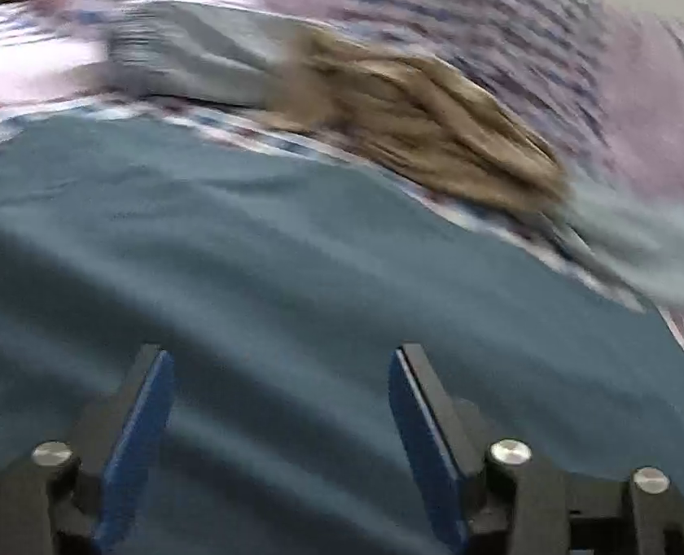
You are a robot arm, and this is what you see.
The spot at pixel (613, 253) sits five hundred fifteen millimetres from the camera.
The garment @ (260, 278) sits two hundred sixty-eight millimetres from the camera.
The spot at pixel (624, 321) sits three hundred seventy-two millimetres from the camera.
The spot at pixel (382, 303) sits two hundred eighty-three millimetres from the camera.
